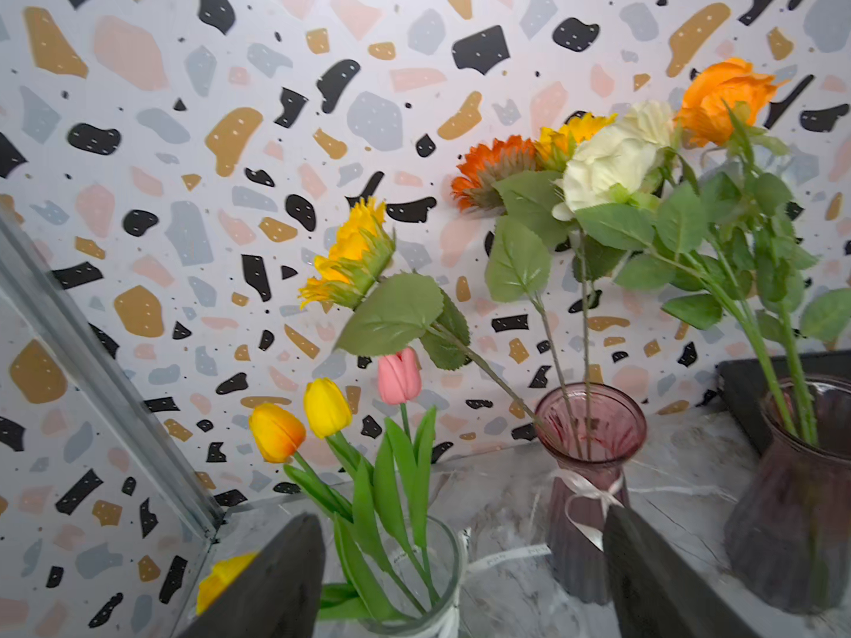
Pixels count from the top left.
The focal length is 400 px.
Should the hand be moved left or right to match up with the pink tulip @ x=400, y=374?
left
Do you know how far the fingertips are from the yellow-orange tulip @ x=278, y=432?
0.248 metres
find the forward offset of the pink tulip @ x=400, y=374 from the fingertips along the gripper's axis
0.191 metres
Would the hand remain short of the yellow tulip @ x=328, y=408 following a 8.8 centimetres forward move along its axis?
yes
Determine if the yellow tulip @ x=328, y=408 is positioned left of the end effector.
yes
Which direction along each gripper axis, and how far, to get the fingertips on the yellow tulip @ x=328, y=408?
left 0.105 metres, down 0.114 metres, forward 0.177 metres
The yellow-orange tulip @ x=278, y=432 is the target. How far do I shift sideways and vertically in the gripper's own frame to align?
left 0.139 metres, down 0.125 metres
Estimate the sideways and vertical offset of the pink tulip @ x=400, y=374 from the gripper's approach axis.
left 0.050 metres, down 0.095 metres
